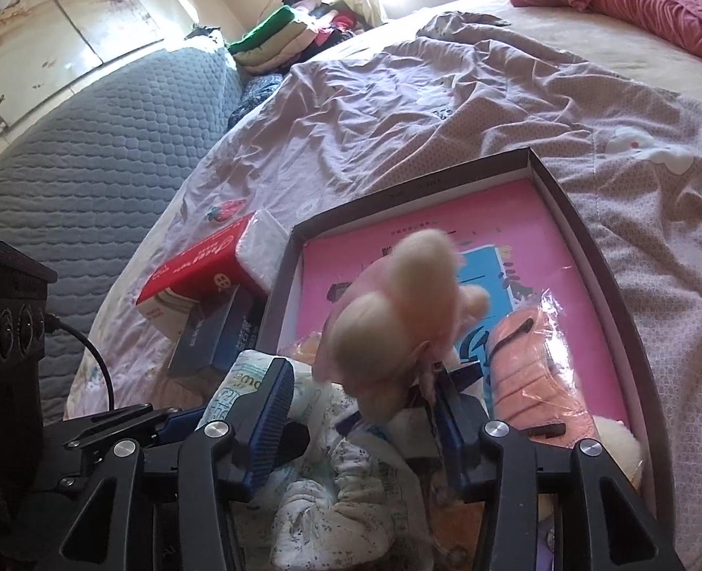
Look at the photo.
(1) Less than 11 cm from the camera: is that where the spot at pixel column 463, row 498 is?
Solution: Yes
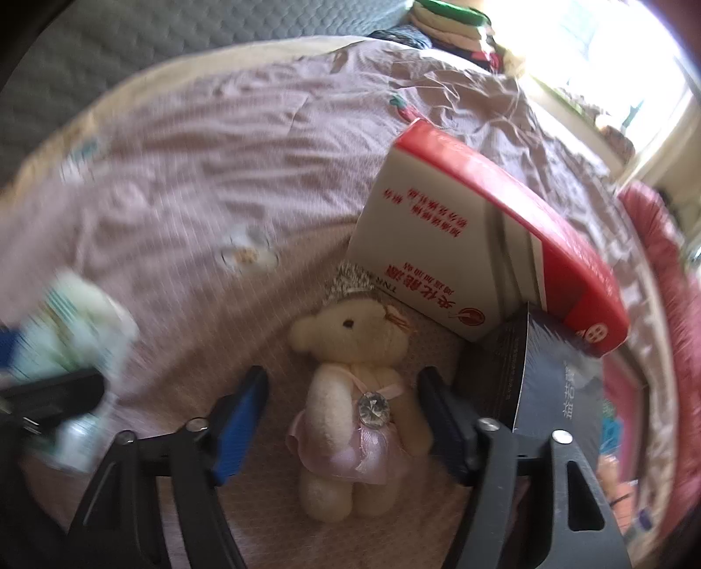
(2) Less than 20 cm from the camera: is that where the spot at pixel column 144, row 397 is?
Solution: Yes
